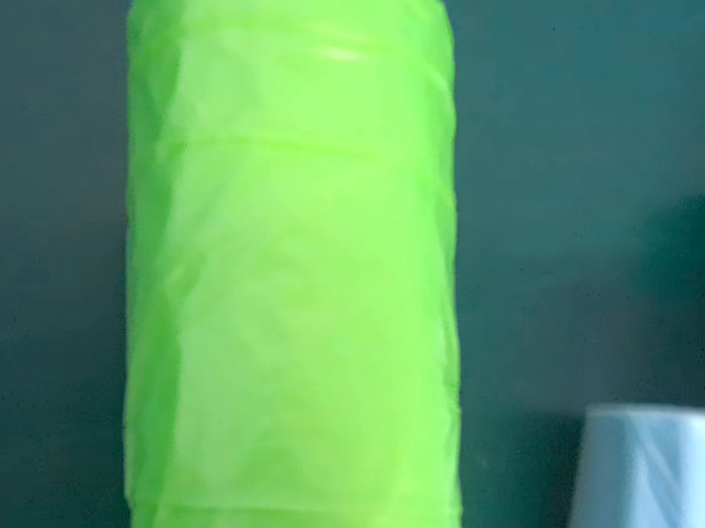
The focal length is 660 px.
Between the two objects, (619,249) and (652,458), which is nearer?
(652,458)

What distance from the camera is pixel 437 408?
0.081 metres

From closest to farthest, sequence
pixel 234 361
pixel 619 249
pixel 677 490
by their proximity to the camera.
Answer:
pixel 234 361, pixel 677 490, pixel 619 249

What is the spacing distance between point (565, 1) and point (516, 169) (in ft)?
0.138

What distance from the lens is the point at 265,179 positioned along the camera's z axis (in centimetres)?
7.7

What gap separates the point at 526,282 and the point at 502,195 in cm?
2.0

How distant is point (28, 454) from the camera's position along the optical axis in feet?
0.396

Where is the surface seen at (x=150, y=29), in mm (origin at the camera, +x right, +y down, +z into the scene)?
(-25, -26, 85)

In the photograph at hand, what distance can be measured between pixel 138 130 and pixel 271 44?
0.063 feet

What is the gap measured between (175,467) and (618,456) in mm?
94

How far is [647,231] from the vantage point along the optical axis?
0.178 metres

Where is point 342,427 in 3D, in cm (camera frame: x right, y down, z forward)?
(-0.1, 1.7, 7.3)

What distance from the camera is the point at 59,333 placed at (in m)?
0.127

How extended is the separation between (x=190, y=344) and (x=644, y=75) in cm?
15.2

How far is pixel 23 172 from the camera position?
129 mm

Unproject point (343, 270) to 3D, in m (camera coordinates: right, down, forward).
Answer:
(-0.001, 0.001, 0.077)

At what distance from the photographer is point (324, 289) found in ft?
0.247

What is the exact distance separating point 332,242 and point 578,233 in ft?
0.359

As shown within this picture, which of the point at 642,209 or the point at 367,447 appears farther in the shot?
the point at 642,209

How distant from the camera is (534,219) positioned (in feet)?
0.548

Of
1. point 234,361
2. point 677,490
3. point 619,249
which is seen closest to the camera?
point 234,361

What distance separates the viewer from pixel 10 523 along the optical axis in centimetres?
11.8
